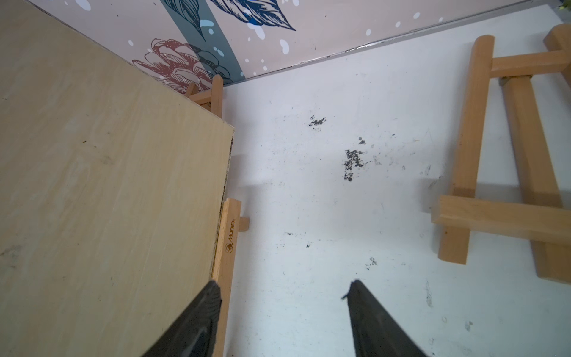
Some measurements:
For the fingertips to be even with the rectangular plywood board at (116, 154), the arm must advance 123 millimetres.
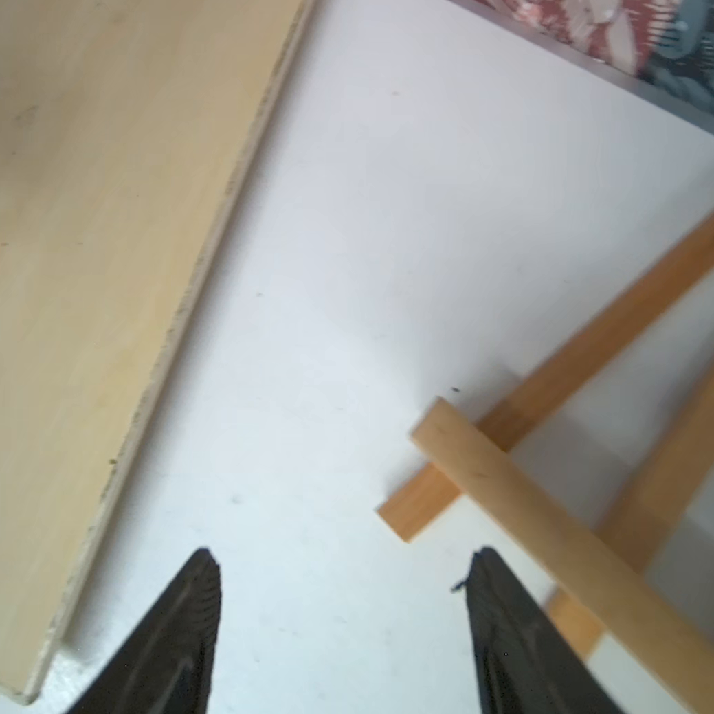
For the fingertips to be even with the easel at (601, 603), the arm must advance 40 millimetres.
